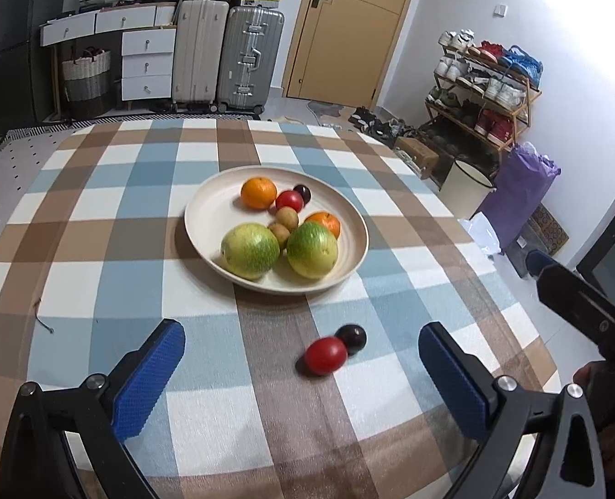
Query: Now determine: pixel (503,183) or pixel (205,315), which is farther from the camera?
A. pixel (205,315) B. pixel (503,183)
Result: B
Query: Now determine: pixel (221,310) or pixel (102,51), which is farther from the camera?
A. pixel (221,310) B. pixel (102,51)
Result: B
Query: Now determine: pixel (196,313) or pixel (147,133), which is farther from the camera?
A. pixel (147,133) B. pixel (196,313)
Result: A
Query: I'd like the distance from the camera to pixel (494,321).
A. 29.7 centimeters B. 53.7 centimeters
Result: A
